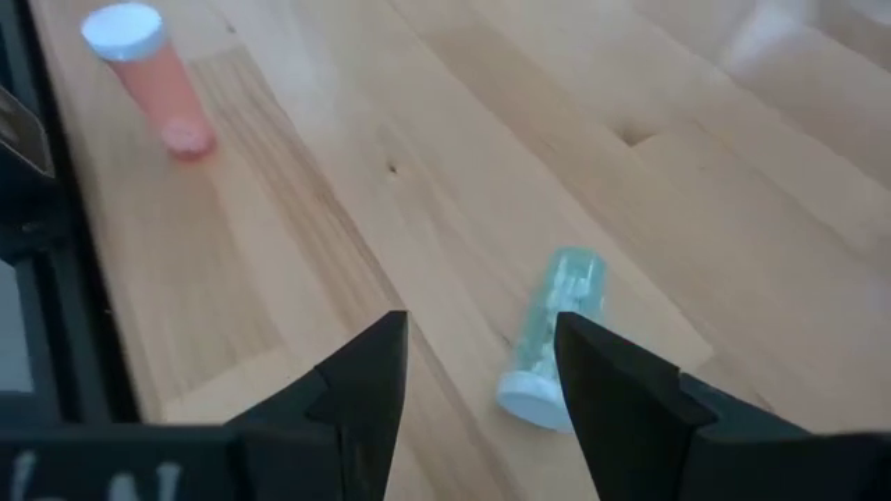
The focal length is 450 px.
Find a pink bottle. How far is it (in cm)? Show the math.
Position in the image: (121, 29)
Edges: (133, 95), (179, 60)
Apparent size = sqrt((179 - 133)**2 + (95 - 60)**2) = 58 px
True size ~ 2.3 cm
Distance = focal length * true size / apparent size = 450 * 2.3 / 58 = 17.8 cm
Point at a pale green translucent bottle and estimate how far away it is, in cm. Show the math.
Position in the image: (571, 292)
Edges: (531, 422), (578, 248)
Apparent size = sqrt((578 - 531)**2 + (422 - 248)**2) = 180 px
True size ~ 6.7 cm
Distance = focal length * true size / apparent size = 450 * 6.7 / 180 = 16.8 cm
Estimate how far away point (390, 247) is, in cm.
19.1
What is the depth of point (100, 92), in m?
0.24
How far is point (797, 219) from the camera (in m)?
0.20
